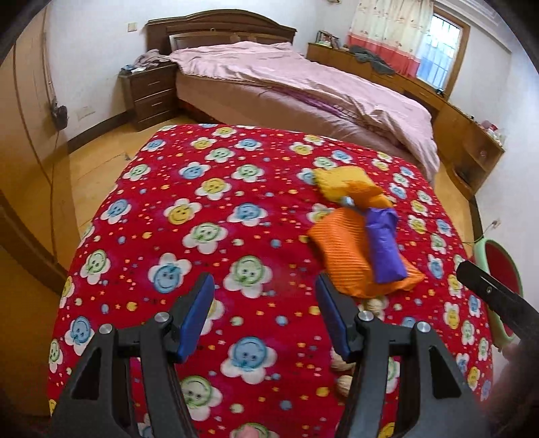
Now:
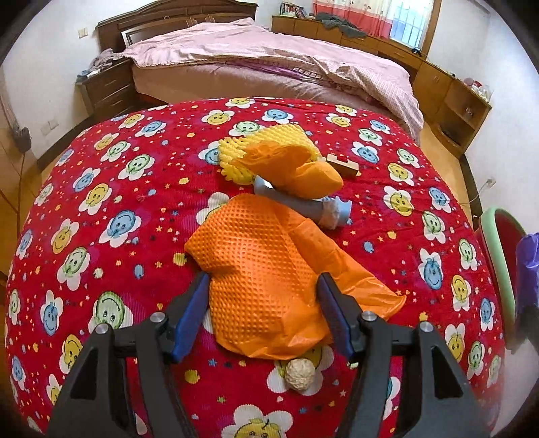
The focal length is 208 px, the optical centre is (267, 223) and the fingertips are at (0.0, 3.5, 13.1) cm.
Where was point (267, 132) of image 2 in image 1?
[344, 169]
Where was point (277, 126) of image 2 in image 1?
[347, 166]
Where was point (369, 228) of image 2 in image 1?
[400, 238]
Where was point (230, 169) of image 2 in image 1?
[327, 190]
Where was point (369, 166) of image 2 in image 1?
[400, 201]
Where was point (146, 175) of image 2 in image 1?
[259, 180]
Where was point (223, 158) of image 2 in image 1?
[323, 182]
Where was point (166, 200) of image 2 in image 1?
[283, 202]
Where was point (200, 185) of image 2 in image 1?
[305, 196]
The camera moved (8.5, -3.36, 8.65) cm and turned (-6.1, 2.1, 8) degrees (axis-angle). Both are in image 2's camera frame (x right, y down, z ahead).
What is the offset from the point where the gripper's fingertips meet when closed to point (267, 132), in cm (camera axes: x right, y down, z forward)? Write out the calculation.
Same point in image 1: (344, 169)
Lens distortion: too large to triangulate
Estimated depth ~ 17.7 cm
Right of the camera ~ 0.0 cm
Down from the camera ~ -8.3 cm
From the fingertips = (right, down, depth) - fingertips = (0.0, -8.3, 17.7) - (0.0, 3.5, 13.1) = (0.0, -11.8, 4.6) cm
Between the fingers? no
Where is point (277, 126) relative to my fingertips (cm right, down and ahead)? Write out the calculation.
Same point in image 1: (347, 166)
Lens distortion: too large to triangulate
Estimated depth ~ 18.2 cm
Right of the camera ~ 1.0 cm
Down from the camera ~ -9.1 cm
From the fingertips = (right, down, depth) - fingertips = (1.0, -9.1, 18.2) - (0.0, 3.5, 13.1) = (1.0, -12.6, 5.1) cm
Between the fingers? no
